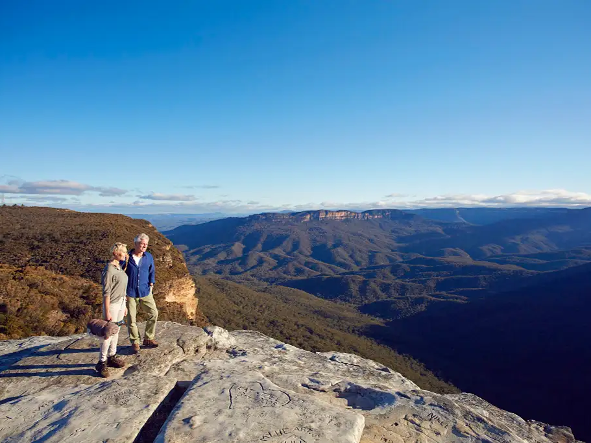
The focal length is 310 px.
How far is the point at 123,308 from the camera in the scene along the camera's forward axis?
743 centimetres

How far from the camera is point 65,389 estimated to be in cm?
683

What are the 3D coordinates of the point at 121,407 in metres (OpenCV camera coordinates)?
(-3.31, 3.56, 6.04)

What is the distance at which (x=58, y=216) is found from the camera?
4553cm

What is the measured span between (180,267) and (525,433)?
104 feet

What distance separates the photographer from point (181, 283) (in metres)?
30.5

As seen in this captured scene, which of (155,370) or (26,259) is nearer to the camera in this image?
(155,370)

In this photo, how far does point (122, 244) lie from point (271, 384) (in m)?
4.65

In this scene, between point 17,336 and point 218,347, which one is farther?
point 17,336

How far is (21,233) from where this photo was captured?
33.1m

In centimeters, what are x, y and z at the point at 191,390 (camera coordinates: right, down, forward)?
(-219, 358, 664)

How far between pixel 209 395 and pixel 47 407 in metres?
3.08

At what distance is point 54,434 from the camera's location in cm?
527

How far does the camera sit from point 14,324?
1569cm

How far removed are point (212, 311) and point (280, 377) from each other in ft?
182

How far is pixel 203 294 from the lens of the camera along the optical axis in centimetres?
7164

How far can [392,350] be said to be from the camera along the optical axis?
74541 mm

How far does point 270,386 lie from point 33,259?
31.1m

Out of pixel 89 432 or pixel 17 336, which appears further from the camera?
pixel 17 336

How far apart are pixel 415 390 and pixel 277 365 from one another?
389 centimetres

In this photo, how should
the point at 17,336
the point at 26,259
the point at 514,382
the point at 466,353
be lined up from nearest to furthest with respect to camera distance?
the point at 17,336 < the point at 26,259 < the point at 514,382 < the point at 466,353

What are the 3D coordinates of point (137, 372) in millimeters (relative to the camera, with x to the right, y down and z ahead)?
(-3704, 3555, 7428)

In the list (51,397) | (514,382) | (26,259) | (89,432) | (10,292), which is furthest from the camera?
(514,382)
